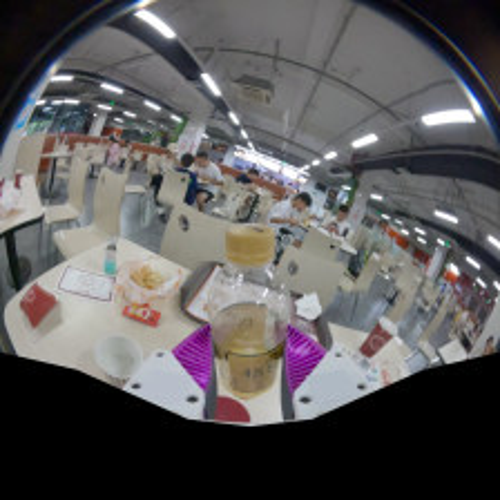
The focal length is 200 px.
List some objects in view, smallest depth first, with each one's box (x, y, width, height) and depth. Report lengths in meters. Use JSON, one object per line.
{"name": "white cup", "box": [94, 335, 49, 51], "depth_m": 0.216}
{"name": "red sauce packet", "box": [123, 304, 38, 24], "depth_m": 0.344}
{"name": "small teal bottle", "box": [105, 241, 11, 34], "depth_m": 0.388}
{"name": "french fries", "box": [132, 266, 33, 24], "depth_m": 0.413}
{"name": "red paper cup", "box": [359, 317, 38, 42], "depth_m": 0.434}
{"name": "crumpled white napkin", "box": [295, 292, 26, 29], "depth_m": 0.593}
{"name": "beige chair", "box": [161, 203, 69, 67], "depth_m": 0.805}
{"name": "beige chair", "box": [277, 246, 67, 62], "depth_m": 0.842}
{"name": "beige chair", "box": [54, 167, 73, 92], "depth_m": 0.923}
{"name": "beige chair", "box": [301, 228, 41, 33], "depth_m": 1.736}
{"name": "beige chair", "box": [339, 259, 40, 65], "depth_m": 1.782}
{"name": "beige chair", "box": [158, 170, 32, 38], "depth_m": 1.984}

